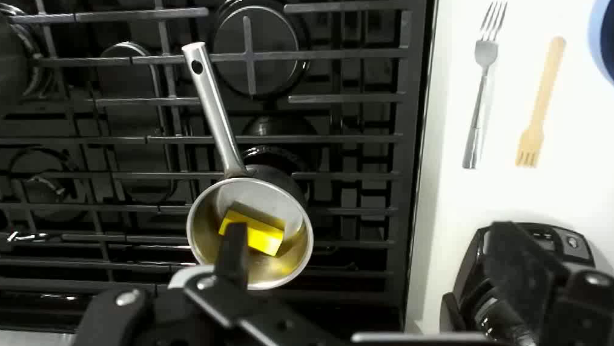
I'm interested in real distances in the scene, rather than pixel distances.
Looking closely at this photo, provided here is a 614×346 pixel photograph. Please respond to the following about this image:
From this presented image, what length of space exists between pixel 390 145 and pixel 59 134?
444 millimetres

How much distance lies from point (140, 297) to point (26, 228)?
0.688m

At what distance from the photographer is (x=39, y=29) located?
1.718 feet

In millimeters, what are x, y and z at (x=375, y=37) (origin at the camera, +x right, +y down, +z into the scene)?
(79, -159, 530)

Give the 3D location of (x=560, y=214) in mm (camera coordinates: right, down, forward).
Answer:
(336, 55, 607)

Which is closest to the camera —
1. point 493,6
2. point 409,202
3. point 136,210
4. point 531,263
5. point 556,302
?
point 556,302

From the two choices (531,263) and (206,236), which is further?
(206,236)

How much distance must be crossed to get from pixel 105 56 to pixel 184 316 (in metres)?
0.514

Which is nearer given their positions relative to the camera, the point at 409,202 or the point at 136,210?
the point at 409,202

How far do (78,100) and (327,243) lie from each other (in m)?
0.383

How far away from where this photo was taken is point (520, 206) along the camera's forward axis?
60.7 cm

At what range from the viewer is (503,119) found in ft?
1.848

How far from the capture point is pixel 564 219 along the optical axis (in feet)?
2.000

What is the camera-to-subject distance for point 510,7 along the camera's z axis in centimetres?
51.4

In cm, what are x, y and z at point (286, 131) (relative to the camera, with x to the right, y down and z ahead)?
(-2.8, -5.4, 58.8)

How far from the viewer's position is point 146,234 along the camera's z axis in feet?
2.141

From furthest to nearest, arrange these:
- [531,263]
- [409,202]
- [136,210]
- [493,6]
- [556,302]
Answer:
[136,210], [409,202], [493,6], [531,263], [556,302]

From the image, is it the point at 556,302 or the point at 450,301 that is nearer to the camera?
the point at 556,302

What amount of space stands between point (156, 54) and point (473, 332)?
1.764 ft

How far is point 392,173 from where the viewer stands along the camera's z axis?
567mm

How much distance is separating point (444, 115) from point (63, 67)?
48.1cm

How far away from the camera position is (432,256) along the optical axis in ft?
2.122

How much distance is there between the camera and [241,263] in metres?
0.129
